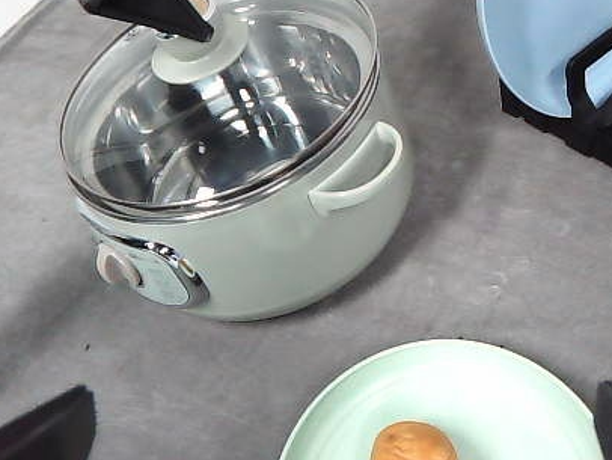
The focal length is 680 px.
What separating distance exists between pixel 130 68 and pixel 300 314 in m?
0.24

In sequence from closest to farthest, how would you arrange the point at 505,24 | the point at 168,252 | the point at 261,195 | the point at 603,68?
the point at 261,195, the point at 168,252, the point at 505,24, the point at 603,68

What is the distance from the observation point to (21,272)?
0.65 m

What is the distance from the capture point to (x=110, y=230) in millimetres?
462

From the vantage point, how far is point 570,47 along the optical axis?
1.754 ft

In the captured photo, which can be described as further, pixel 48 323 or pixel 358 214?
pixel 48 323

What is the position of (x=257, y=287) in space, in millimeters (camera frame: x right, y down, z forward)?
(-33, 39, 465)

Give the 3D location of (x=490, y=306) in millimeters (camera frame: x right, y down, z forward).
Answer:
(130, 54, 473)

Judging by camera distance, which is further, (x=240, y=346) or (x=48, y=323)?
(x=48, y=323)

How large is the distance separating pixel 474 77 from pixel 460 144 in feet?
0.28

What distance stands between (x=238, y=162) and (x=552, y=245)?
27.1 centimetres

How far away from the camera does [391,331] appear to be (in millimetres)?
485

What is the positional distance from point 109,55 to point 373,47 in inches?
8.66

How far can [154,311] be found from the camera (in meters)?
0.56

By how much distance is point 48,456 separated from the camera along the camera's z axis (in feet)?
0.32

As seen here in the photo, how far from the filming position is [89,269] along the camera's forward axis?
61.9 centimetres

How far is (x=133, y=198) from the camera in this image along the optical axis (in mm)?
529

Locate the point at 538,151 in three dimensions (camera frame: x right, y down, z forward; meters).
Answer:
(0.190, -0.064, 0.550)

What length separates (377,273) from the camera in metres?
0.52

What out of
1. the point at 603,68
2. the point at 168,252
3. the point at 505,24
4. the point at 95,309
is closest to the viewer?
the point at 168,252

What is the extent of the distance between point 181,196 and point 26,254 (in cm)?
18.8

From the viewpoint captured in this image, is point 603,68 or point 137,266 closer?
point 137,266

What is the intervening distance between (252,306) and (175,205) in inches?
3.78
